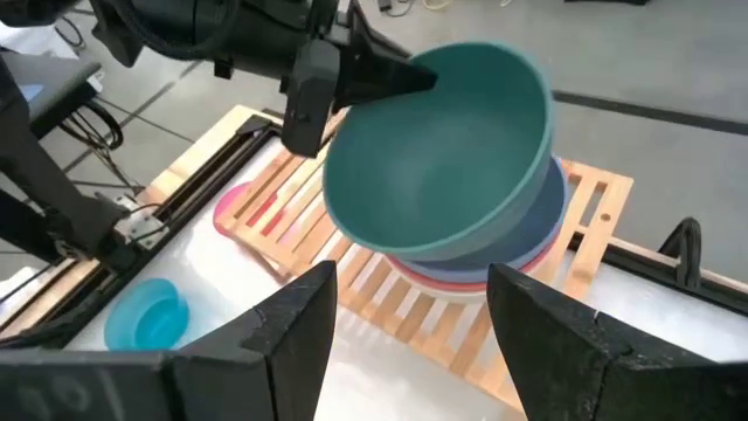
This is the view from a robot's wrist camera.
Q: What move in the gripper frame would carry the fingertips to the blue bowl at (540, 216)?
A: right 104 mm, then down 41 mm, then forward 151 mm
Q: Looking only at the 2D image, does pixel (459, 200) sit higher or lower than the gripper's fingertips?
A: higher
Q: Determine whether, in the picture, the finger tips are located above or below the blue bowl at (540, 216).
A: below
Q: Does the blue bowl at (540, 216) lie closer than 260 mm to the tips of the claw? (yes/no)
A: yes
